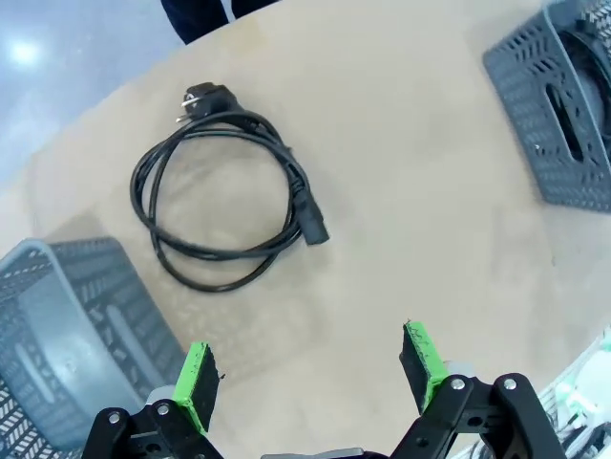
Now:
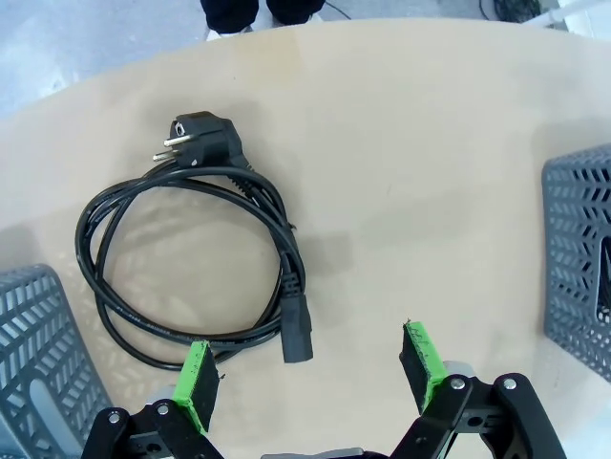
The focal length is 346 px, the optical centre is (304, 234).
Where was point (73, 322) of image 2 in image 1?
[137, 278]
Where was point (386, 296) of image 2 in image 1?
[380, 186]
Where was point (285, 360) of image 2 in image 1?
[307, 243]
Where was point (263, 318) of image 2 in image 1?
[286, 225]
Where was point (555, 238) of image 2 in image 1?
[514, 110]
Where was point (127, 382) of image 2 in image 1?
[189, 318]
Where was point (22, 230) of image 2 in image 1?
[84, 215]
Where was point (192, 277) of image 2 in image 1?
[225, 207]
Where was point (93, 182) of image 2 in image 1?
[135, 159]
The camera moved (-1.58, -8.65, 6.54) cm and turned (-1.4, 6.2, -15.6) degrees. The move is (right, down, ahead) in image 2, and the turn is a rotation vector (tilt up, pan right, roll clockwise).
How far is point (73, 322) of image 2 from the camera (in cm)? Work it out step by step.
Same point in image 1: (137, 278)
Lens distortion: too large to triangulate
Depth ≈ 22.4 cm
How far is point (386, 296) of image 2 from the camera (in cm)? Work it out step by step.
Same point in image 1: (380, 186)
Lens distortion: small
Corrected for the turn = (380, 186) rotated by (1.4, -6.2, 15.6) degrees = (353, 195)
Parallax in y = 195 - 296 = -101 px
Pixels from centre = 195 - 234 = -39 px
Depth = (focal length * move down - pixels from centre * move ahead) / parallax = (346 * (-8.65) - (-39) * 6.54) / (-101) = (-2992.9 - (-255.06)) / (-101) = -2737.84 / (-101) = 27.1 cm
